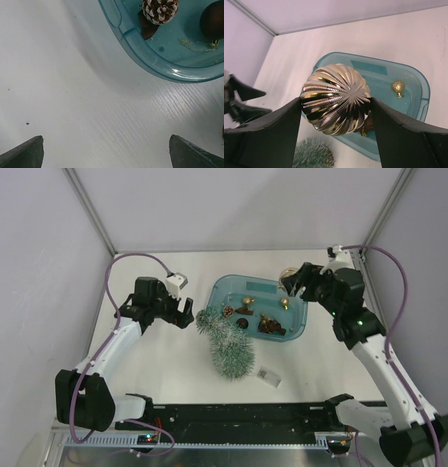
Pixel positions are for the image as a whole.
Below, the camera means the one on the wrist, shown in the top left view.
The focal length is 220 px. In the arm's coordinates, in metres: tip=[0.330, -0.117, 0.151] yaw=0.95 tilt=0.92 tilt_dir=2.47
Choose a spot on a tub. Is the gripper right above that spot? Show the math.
Tub: pixel (162, 69)
Going straight down, the gripper lands at: (100, 131)
Offset right in the image ≈ 0.059 m
Offset up in the image ≈ 0.064 m
Image right, in the arm's axes = (cos(yaw), sin(yaw)) = (cos(0.95), sin(0.95)) = (0.582, 0.813)
Image up, in the arm's axes = (-sin(yaw), cos(yaw)) = (-0.813, 0.582)
Move = offset right * image right + offset up * image up = 0.059 * (0.582, 0.813) + 0.064 * (-0.813, 0.582) = (-0.018, 0.085) m
Goal = tip + move = (0.330, -0.117) + (-0.018, 0.085) = (0.312, -0.032) m
Length of the move = sqrt((-0.018)^2 + 0.085^2) = 0.087 m
Lined up (within 0.02 m)? 0.087 >= 0.02, so no
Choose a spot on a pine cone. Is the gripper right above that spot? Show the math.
Pine cone: pixel (160, 3)
Going straight down, the gripper lands at: (100, 131)
Offset right in the image ≈ 0.073 m
Offset up in the image ≈ 0.156 m
Image right, in the arm's axes = (cos(yaw), sin(yaw)) = (cos(0.95), sin(0.95)) = (0.582, 0.813)
Image up, in the arm's axes = (-sin(yaw), cos(yaw)) = (-0.813, 0.582)
Move = offset right * image right + offset up * image up = 0.073 * (0.582, 0.813) + 0.156 * (-0.813, 0.582) = (-0.084, 0.150) m
Goal = tip + move = (0.330, -0.117) + (-0.084, 0.150) = (0.246, 0.033) m
Length of the move = sqrt((-0.084)^2 + 0.150^2) = 0.172 m
Lined up (within 0.02 m)? 0.172 >= 0.02, so no
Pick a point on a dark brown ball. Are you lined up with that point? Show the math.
Dark brown ball: pixel (220, 19)
Going straight down, the gripper lands at: (100, 131)
Offset right in the image ≈ 0.145 m
Offset up in the image ≈ 0.137 m
Image right, in the arm's axes = (cos(yaw), sin(yaw)) = (cos(0.95), sin(0.95)) = (0.582, 0.813)
Image up, in the arm's axes = (-sin(yaw), cos(yaw)) = (-0.813, 0.582)
Move = offset right * image right + offset up * image up = 0.145 * (0.582, 0.813) + 0.137 * (-0.813, 0.582) = (-0.027, 0.198) m
Goal = tip + move = (0.330, -0.117) + (-0.027, 0.198) = (0.303, 0.081) m
Length of the move = sqrt((-0.027)^2 + 0.198^2) = 0.200 m
Lined up (within 0.02 m)? 0.200 >= 0.02, so no
